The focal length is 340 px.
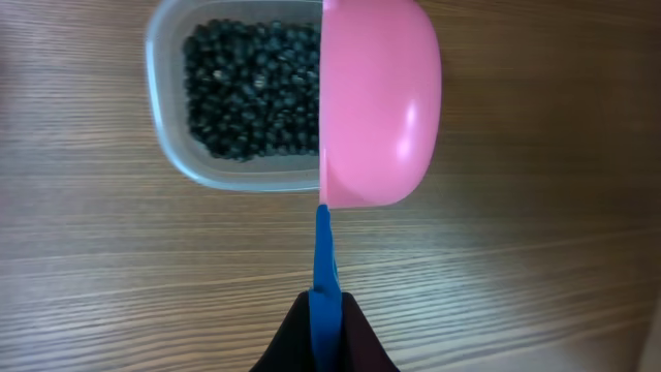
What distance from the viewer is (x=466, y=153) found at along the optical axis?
1.039 ft

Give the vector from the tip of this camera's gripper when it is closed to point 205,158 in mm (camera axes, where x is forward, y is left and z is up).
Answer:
(114, 76, 52)

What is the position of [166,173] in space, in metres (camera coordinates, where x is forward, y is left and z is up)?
(0.260, 0.125, 0.010)

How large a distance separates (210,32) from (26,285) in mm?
241

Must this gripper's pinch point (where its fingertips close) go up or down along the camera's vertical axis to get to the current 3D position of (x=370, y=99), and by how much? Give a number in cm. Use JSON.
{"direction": "up", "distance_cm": 5.9}

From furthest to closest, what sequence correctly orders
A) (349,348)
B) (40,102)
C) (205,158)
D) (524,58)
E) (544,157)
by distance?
1. (544,157)
2. (524,58)
3. (40,102)
4. (205,158)
5. (349,348)

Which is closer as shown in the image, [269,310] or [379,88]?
[379,88]

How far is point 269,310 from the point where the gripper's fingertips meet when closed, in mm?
237

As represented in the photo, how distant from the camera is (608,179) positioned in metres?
0.365

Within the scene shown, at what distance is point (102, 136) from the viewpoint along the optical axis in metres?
0.244

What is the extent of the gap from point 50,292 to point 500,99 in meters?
0.418

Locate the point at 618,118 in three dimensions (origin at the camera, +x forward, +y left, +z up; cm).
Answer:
(34.7, -30.5, 7.0)

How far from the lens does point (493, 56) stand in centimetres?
29.8

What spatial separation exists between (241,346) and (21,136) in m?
0.243

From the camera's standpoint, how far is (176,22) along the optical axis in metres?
0.180

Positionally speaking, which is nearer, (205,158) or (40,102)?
(205,158)

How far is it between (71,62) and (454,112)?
0.302 metres

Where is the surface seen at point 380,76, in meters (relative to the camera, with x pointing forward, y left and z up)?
(0.095, -0.015, 0.031)

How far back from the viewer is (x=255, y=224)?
0.287m

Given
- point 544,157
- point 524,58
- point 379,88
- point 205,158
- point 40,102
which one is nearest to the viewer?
point 379,88

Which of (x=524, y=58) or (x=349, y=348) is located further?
(x=524, y=58)

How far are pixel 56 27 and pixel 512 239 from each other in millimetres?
434

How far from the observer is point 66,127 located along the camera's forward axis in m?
0.237

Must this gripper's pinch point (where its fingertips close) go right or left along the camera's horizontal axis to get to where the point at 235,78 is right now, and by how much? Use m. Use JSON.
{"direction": "left", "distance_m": 0.061}

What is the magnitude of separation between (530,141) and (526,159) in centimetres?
1.9

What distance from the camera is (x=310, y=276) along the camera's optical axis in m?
0.312

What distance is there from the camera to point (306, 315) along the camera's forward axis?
0.249 ft
